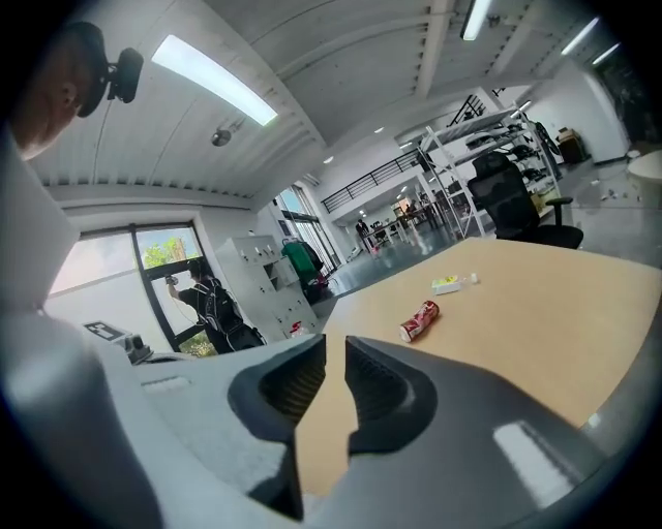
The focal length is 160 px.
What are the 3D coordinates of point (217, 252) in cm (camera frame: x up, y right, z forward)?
(9.6, -158.0, 178.6)

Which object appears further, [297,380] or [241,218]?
[241,218]

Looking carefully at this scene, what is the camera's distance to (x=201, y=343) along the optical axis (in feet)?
4.54

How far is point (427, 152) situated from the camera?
6.271 feet

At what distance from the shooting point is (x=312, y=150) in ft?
7.35

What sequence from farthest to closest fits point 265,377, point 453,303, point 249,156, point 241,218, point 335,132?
point 241,218 → point 335,132 → point 249,156 → point 453,303 → point 265,377

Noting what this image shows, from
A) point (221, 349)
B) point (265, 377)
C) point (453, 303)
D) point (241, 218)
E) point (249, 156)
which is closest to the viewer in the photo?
point (265, 377)

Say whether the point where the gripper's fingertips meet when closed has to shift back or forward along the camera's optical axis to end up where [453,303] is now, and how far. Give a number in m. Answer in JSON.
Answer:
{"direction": "forward", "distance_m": 0.319}

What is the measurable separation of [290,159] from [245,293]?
223.2 centimetres

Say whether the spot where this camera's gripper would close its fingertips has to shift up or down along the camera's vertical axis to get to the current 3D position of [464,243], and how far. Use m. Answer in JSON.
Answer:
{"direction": "up", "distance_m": 0.152}

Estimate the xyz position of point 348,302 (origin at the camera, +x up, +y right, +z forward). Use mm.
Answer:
(-264, 73, 947)

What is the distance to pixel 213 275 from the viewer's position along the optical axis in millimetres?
1893

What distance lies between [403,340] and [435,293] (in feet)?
0.78

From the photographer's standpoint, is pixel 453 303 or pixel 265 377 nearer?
pixel 265 377

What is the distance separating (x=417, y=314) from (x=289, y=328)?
1.86m

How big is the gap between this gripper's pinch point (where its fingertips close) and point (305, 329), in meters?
1.92

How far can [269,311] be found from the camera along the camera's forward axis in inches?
69.19

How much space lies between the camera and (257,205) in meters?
2.79

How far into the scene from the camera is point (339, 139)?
84.36 inches

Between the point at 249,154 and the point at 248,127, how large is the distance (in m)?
0.46

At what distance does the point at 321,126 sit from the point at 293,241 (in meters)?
2.32

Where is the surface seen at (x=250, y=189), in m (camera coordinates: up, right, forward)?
(1.298, -1.576, 2.526)

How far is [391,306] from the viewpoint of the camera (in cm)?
63.9

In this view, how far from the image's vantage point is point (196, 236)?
184.3 centimetres

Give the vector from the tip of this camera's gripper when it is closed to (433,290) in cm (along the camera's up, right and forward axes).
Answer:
(-6.3, 37.2, 41.7)

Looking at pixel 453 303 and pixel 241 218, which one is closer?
pixel 453 303

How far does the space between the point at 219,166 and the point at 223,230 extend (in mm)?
949
